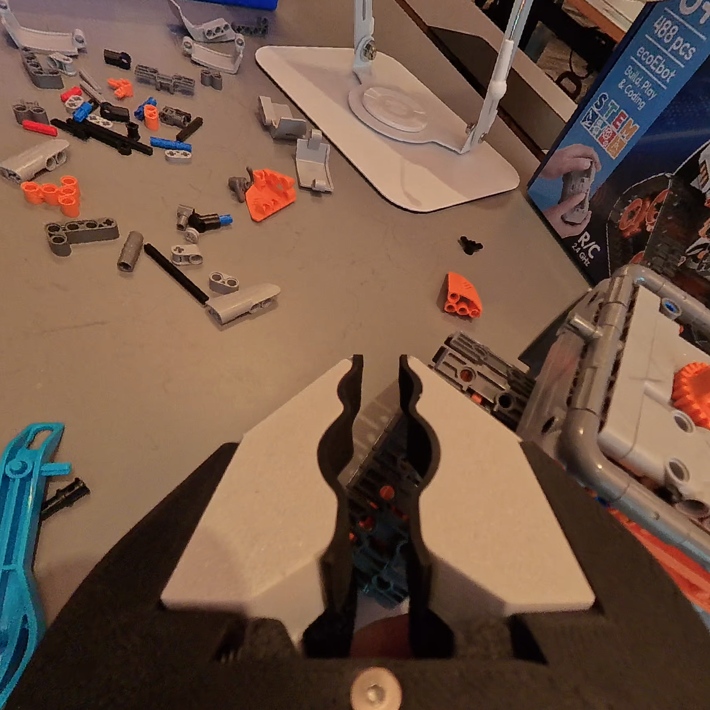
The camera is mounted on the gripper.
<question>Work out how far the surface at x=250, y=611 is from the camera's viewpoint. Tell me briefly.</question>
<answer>Roughly 6.0 cm.</answer>
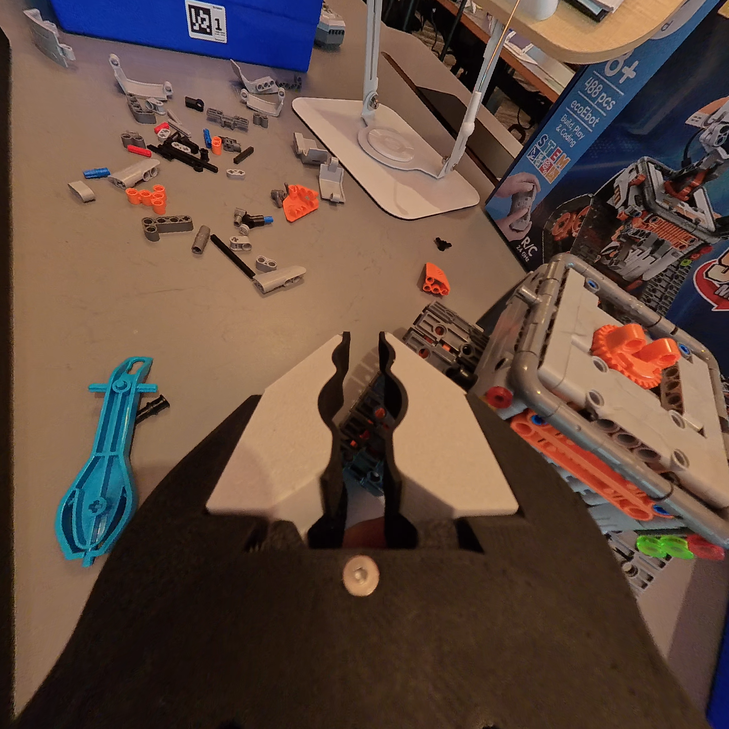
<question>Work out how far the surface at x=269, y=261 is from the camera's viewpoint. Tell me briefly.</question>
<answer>Roughly 23.0 cm.</answer>
